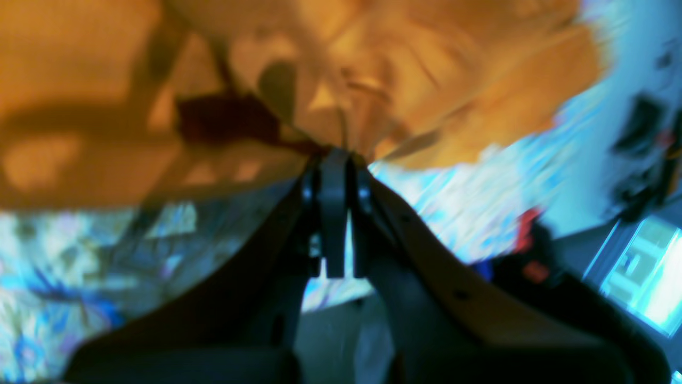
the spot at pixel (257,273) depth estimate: 2.5in
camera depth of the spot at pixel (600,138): 13.5in
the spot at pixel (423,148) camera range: 7.2in
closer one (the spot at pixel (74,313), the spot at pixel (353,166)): the spot at pixel (353,166)
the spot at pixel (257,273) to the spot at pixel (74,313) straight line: 5.0in
